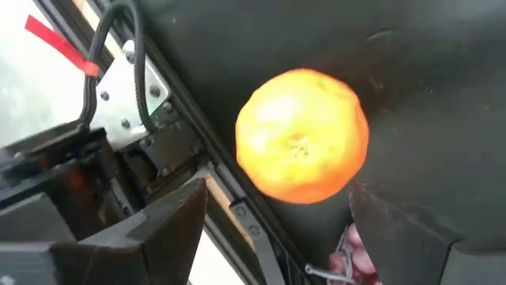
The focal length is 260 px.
is the small round orange near (x=303, y=129) more right than the gripper fingers
Reply YES or NO.
YES

Based on the wrist camera, what up or down move of the end effector aligns it with the small round orange near (x=303, y=129)? In centimeters, please.
2.5 cm up

How far ahead of the fingertips is the small round orange near (x=303, y=129), measured along the gripper's pointing direction? In centimeters, please.
Roughly 0.7 cm

